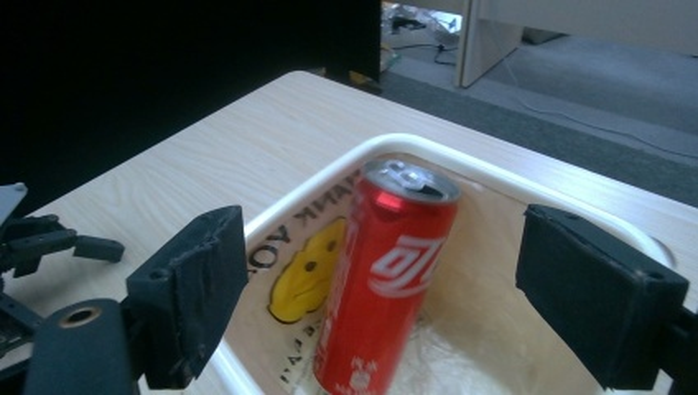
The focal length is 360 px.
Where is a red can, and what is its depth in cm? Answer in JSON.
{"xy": [387, 280], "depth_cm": 18.5}
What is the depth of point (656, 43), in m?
1.169
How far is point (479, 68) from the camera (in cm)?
170.7
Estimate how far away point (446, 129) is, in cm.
45.6
